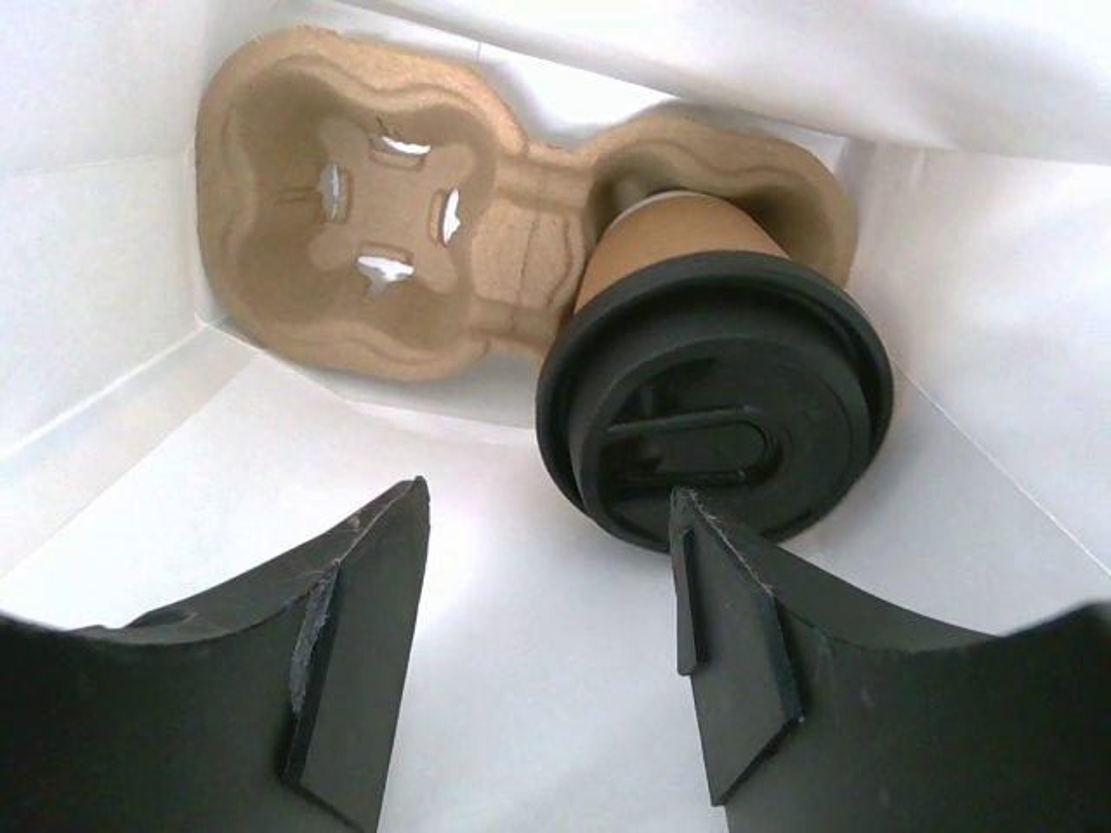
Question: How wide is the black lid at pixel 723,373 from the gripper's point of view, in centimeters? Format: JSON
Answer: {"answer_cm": 8.3}

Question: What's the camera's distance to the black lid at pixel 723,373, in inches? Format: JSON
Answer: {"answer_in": 6.1}

